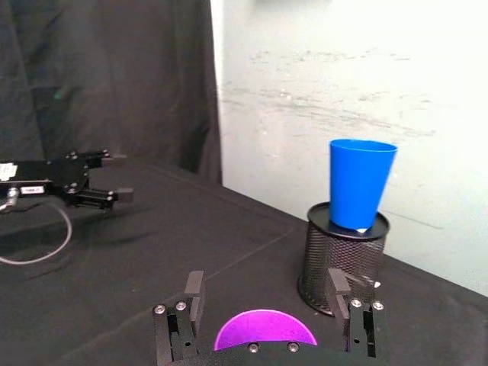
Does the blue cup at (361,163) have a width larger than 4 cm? yes
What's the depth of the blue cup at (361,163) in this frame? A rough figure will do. 27 cm
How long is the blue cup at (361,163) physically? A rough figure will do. 10 cm
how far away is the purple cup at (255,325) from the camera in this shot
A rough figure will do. 21 cm
